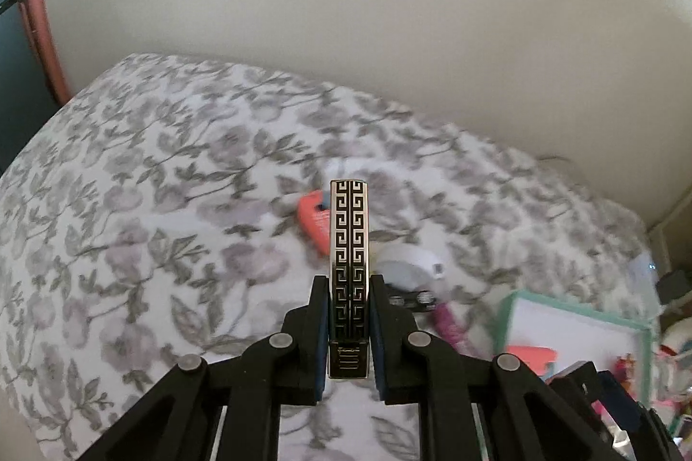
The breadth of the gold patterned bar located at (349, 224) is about 1.5 centimeters.
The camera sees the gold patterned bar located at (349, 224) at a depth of 11.5 centimeters.
